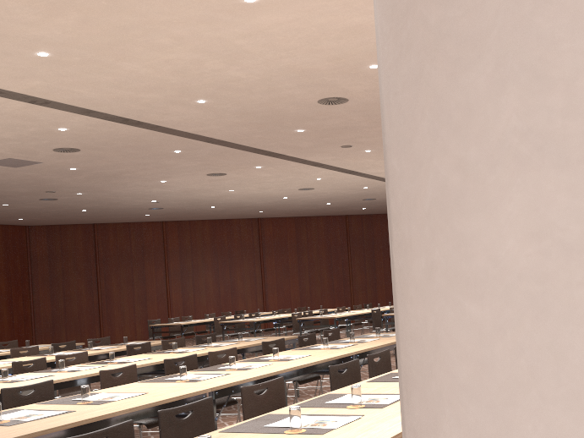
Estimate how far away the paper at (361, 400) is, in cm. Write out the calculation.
Edges: (331, 399), (397, 400)
True span ≈ 37.8 cm
Span in the image = sqrt((397 - 331)^2 + (400 - 399)^2) = 66 px
Focal length ≈ 750 px
Depth = focal length * true span / span in the image = 750 * 37.8 / 66 = 429.5 cm
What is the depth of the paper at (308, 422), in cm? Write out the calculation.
Edges: (265, 426), (360, 415)
True span ≈ 47.0 cm
Span in the image = sqrt((360 - 265)^2 + (426 - 415)^2) = 96 px
Depth = focal length * true span / span in the image = 750 * 47.0 / 96 = 367.2 cm
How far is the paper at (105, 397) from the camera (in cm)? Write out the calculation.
Edges: (74, 400), (145, 392)
True span ≈ 48.7 cm
Span in the image = sqrt((145 - 74)^2 + (400 - 392)^2) = 71 px
Depth = focal length * true span / span in the image = 750 * 48.7 / 71 = 514.4 cm
